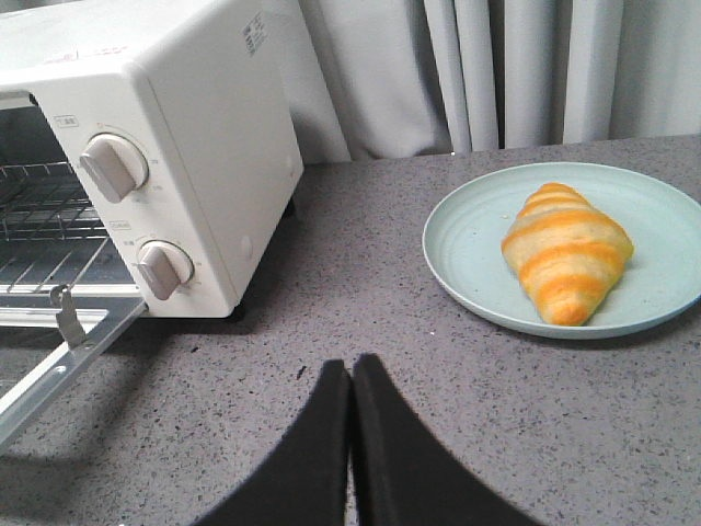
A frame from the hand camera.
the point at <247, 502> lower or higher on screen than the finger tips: lower
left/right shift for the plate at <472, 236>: 10.2 centimetres right
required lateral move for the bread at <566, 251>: right
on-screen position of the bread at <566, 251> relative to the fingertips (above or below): above
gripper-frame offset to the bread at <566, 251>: 14.0 centimetres right, then 5.1 centimetres down, then 22.5 centimetres forward
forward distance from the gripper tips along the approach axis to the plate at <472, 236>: 32.1 centimetres
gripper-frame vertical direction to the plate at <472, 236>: down
